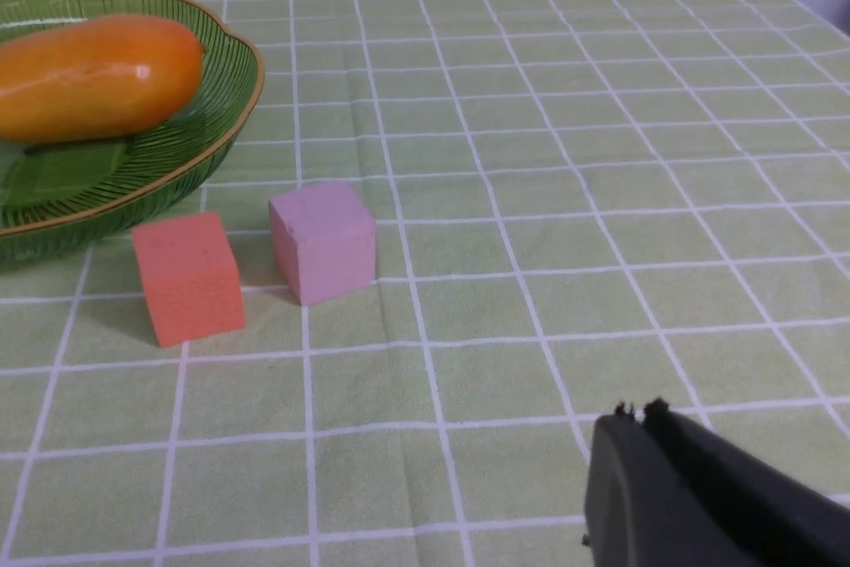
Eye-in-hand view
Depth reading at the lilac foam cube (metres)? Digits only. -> 0.294
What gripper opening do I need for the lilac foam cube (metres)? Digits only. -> 0.047
